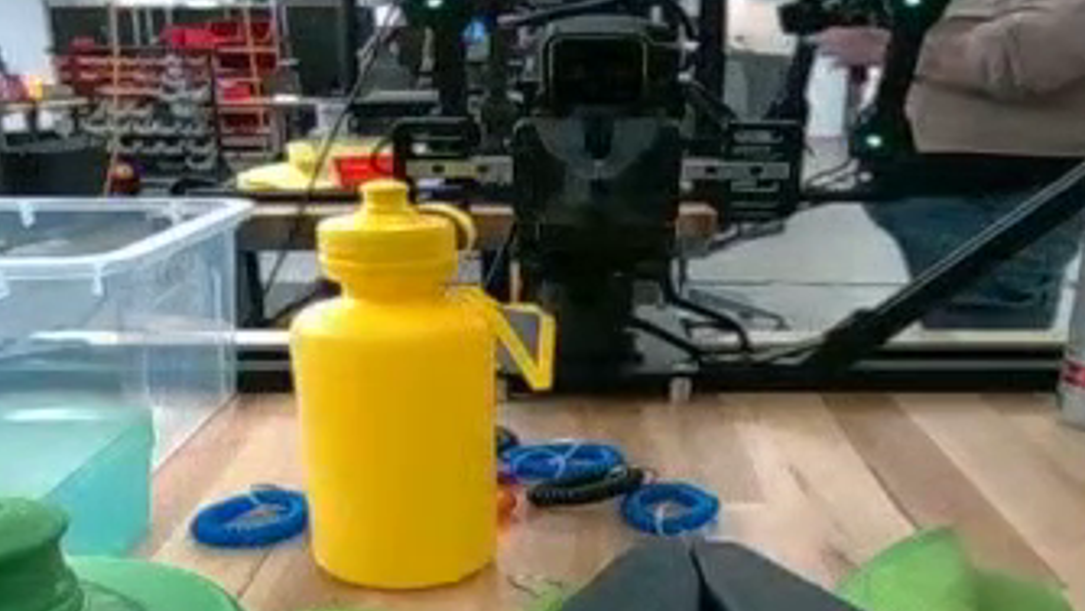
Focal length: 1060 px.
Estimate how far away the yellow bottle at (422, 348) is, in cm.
45.5
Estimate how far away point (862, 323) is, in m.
0.715
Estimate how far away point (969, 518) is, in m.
0.517
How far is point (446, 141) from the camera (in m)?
0.577
